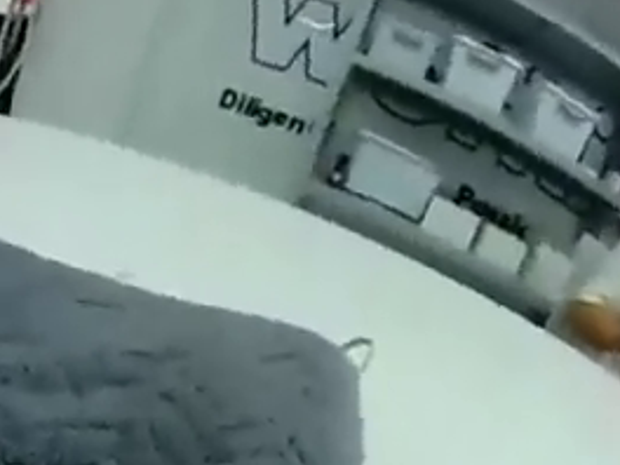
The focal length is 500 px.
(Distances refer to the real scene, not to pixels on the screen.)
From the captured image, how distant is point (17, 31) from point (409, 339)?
2610mm

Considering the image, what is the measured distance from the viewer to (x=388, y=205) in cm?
221.8

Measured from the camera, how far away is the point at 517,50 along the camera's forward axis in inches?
93.51

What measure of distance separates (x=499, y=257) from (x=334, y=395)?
85.56 inches

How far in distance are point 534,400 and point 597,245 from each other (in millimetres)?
1066

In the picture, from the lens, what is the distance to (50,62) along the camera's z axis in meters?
2.367

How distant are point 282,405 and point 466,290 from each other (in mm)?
753

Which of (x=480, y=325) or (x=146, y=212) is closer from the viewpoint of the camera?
(x=146, y=212)

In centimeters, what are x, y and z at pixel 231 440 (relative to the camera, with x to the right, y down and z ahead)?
(-2.5, 7.0, 15.6)

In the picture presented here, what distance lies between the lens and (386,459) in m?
0.251

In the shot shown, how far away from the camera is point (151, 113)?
2498 millimetres

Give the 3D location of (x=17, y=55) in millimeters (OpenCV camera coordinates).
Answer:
(-1441, -1049, 2214)

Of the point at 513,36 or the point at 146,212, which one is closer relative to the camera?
the point at 146,212

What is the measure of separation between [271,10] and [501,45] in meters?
1.190

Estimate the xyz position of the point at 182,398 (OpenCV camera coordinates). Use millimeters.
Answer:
(-46, 60, 168)

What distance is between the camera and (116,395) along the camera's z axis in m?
0.157

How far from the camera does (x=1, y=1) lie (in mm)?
2952

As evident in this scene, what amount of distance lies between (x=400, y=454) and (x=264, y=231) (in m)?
0.410

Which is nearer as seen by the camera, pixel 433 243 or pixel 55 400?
pixel 55 400

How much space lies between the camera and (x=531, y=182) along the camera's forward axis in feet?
8.254

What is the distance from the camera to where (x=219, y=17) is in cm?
244.8

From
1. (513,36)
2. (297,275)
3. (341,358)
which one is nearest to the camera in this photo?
(341,358)

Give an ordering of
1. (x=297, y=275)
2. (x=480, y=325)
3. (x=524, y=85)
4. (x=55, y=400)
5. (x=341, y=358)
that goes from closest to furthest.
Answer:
(x=55, y=400) → (x=341, y=358) → (x=297, y=275) → (x=480, y=325) → (x=524, y=85)
